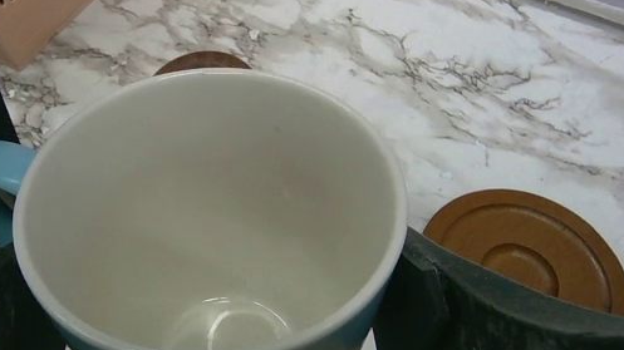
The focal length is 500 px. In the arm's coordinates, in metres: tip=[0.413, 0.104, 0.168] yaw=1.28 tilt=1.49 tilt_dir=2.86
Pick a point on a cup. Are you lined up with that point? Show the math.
Cup: pixel (207, 228)
Going straight down, the gripper lands at: (222, 222)
Offset right in the picture ≈ -0.005 m
Offset up in the picture ≈ 0.000 m
Picture right, in the arm's axes = (cos(yaw), sin(yaw)) = (cos(1.28), sin(1.28)) = (0.287, 0.958)
Picture up, in the arm's axes = (-sin(yaw), cos(yaw)) = (-0.958, 0.287)
Move = offset right × picture right + offset up × picture up = -0.005 × (0.287, 0.958) + 0.000 × (-0.958, 0.287) = (-0.001, -0.005) m
Goal = tip + move = (0.413, 0.104) + (-0.001, -0.005) = (0.412, 0.099) m
Length of the move = √((-0.001)² + (-0.005)²) = 0.005 m
Lined up (within 0.02 m)? 0.005 < 0.02, so yes
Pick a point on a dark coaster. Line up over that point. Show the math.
Dark coaster: pixel (196, 59)
Going straight down, the gripper lands at: (222, 222)
Offset right in the picture ≈ -0.041 m
Offset up in the picture ≈ 0.220 m
Picture right, in the arm's axes = (cos(yaw), sin(yaw)) = (cos(1.28), sin(1.28)) = (0.287, 0.958)
Picture up, in the arm's axes = (-sin(yaw), cos(yaw)) = (-0.958, 0.287)
Move = offset right × picture right + offset up × picture up = -0.041 × (0.287, 0.958) + 0.220 × (-0.958, 0.287) = (-0.223, 0.024) m
Goal = tip + move = (0.413, 0.104) + (-0.223, 0.024) = (0.190, 0.128) m
Length of the move = √((-0.223)² + 0.024²) = 0.224 m
Lined up to begin with (within 0.02 m)? 0.224 ≥ 0.02, so no
